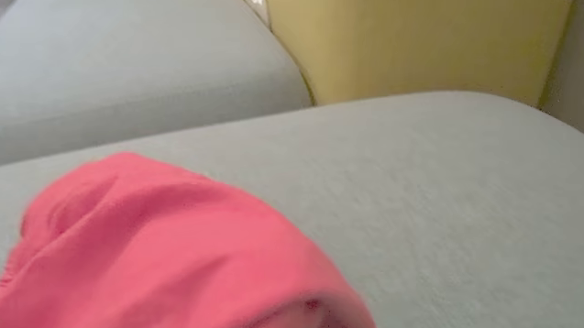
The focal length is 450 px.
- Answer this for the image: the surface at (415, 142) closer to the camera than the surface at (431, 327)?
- no
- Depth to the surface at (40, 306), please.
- around 12.7 cm
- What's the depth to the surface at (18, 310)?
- around 12.8 cm
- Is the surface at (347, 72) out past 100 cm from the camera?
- no
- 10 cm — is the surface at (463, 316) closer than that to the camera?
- no
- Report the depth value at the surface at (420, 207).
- around 31.0 cm
